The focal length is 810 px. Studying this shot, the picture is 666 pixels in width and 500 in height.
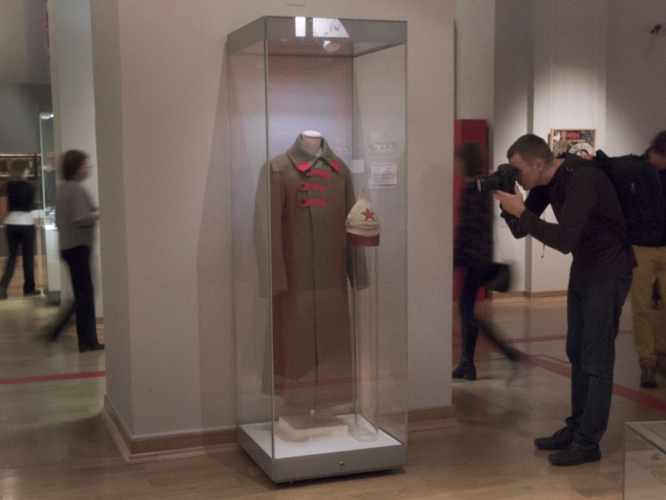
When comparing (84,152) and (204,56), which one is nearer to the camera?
(204,56)

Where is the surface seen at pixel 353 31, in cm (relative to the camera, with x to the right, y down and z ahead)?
(9, -98, 362)

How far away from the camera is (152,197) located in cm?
404

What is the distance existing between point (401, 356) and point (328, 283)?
514 millimetres

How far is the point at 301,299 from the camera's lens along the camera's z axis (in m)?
3.72

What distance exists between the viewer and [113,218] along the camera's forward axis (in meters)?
4.32

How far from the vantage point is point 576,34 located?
9.05m

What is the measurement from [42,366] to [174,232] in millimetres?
2789

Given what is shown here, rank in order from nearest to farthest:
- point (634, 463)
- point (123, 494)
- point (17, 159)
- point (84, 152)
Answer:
point (634, 463) < point (123, 494) < point (84, 152) < point (17, 159)

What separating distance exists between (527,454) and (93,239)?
3.95 meters

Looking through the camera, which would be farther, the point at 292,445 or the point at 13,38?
the point at 13,38

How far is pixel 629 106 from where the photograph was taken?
30.2 ft

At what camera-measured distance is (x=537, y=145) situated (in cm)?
395

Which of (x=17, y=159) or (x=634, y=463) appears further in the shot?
(x=17, y=159)

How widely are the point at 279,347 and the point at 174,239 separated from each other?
840 millimetres

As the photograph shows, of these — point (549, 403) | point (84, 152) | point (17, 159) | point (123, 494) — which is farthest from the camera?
point (17, 159)

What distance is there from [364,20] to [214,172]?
111 centimetres

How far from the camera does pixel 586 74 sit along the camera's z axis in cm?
914

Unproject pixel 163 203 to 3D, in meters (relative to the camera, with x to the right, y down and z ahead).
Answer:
(-0.85, -0.23, 4.07)

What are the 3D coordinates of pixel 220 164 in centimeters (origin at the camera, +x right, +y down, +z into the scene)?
(-58, -44, 415)

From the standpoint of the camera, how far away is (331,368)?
3.82m

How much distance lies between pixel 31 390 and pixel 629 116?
705 centimetres

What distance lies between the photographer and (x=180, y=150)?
4074 millimetres
